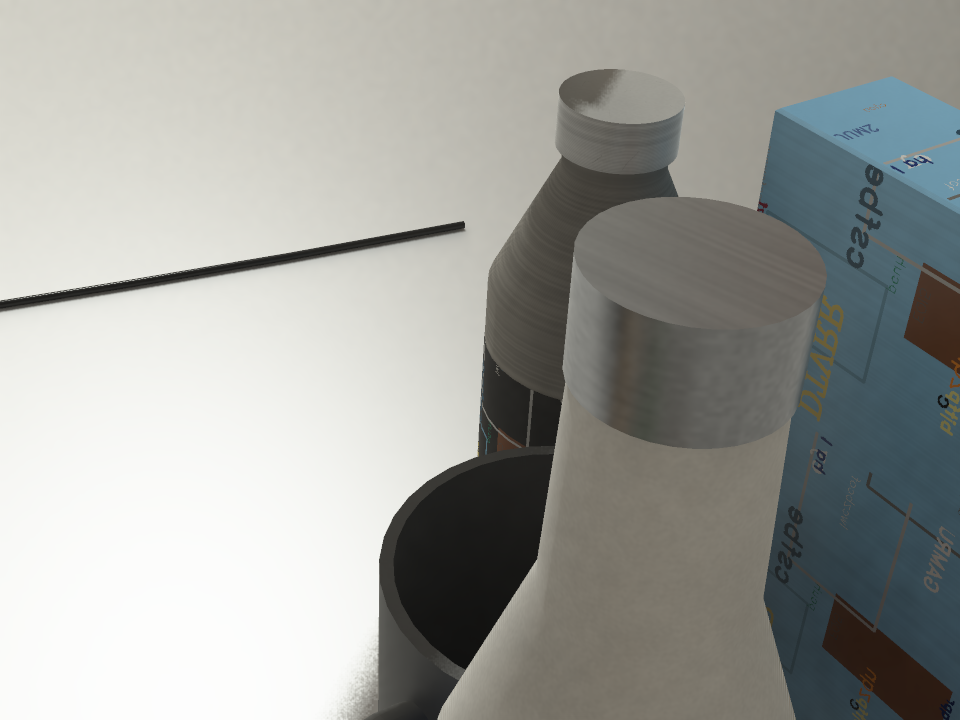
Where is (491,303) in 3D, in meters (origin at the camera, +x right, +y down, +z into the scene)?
(0.003, -0.014, 0.365)

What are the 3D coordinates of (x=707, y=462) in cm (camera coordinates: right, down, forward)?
(2.7, 1.2, 17.0)

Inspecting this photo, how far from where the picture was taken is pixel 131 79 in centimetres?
73.7

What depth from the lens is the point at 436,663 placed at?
278 millimetres

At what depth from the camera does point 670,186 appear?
1.143 feet

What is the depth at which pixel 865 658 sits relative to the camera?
0.348 metres

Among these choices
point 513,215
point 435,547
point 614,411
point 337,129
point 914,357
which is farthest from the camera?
point 337,129

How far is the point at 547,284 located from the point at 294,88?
0.422 m

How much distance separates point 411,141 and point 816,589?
1.290ft

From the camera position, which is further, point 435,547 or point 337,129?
point 337,129

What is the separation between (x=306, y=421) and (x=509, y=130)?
250 mm

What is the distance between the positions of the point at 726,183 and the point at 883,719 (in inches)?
14.47

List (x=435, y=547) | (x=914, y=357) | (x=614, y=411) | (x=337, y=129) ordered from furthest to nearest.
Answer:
(x=337, y=129) > (x=435, y=547) > (x=914, y=357) > (x=614, y=411)

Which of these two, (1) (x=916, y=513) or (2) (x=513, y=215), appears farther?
(2) (x=513, y=215)

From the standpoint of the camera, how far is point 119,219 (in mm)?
622

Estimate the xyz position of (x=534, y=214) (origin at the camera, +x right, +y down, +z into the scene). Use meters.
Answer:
(0.013, -0.036, 0.354)

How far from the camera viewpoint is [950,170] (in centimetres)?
29.7

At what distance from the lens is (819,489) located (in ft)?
1.129

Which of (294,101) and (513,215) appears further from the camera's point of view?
(294,101)

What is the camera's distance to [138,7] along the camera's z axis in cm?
81.4

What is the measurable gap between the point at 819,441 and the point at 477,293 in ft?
0.870

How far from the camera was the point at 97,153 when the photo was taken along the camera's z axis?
2.198 feet

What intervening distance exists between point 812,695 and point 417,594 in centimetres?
11.2
